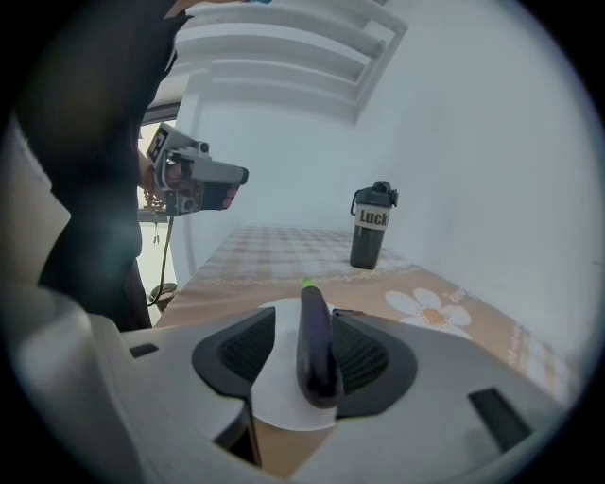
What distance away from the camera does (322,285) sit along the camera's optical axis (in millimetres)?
265

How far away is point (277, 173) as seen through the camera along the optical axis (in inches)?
29.03

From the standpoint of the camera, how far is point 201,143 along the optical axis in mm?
189

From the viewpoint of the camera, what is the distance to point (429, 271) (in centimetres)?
35.8

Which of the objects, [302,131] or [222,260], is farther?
[302,131]

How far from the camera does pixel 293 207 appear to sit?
2.630ft

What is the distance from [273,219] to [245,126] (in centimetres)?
55.8

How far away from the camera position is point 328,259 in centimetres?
39.5

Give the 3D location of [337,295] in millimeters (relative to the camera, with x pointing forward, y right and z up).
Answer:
(239, 60, -99)

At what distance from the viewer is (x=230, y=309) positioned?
0.572ft

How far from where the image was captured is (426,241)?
0.39 m

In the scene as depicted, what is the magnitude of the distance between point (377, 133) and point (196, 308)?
36.47 inches

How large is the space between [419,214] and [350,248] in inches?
11.04

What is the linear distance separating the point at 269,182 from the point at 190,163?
621 mm

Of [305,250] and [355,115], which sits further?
[355,115]

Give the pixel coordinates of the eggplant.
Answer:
(313, 350)

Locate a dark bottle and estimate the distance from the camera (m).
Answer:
[370, 227], 0.310 m

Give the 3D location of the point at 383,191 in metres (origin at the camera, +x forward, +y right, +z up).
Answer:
(0.289, 0.179, 0.109)

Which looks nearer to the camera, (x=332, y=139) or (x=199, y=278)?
(x=199, y=278)
